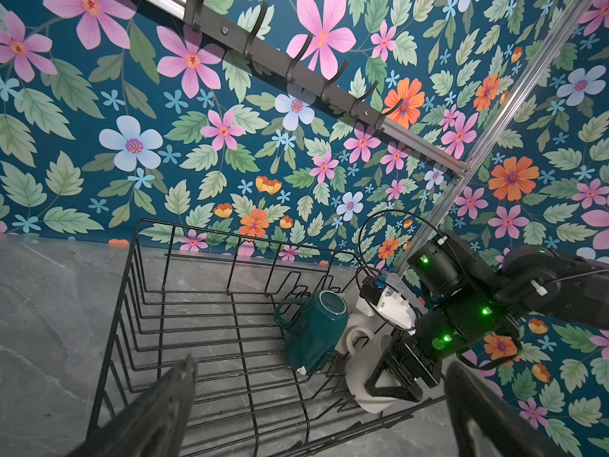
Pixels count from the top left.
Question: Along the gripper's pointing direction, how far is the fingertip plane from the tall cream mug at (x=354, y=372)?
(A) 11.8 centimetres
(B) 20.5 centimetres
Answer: B

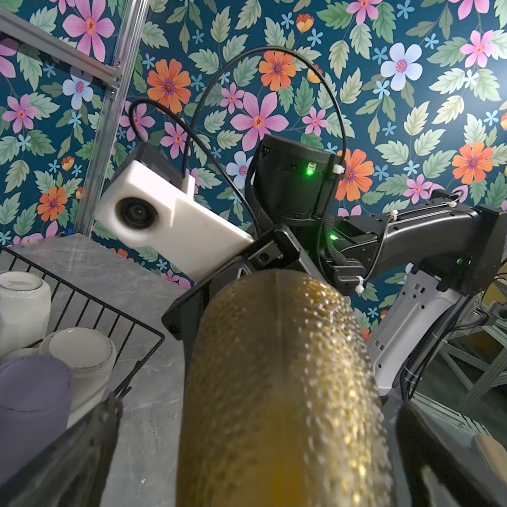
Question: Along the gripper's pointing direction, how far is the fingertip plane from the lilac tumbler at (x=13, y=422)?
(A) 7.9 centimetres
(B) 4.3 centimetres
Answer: A

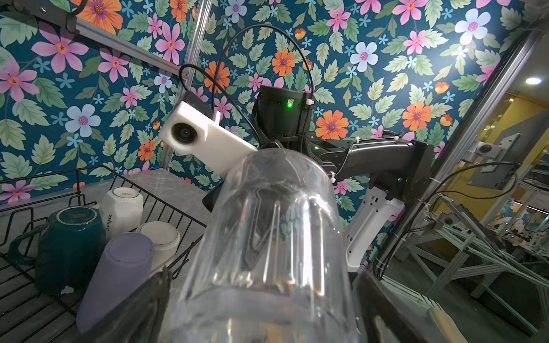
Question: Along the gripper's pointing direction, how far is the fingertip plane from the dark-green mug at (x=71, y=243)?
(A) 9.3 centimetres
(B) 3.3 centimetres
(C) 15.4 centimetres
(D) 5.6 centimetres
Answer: C

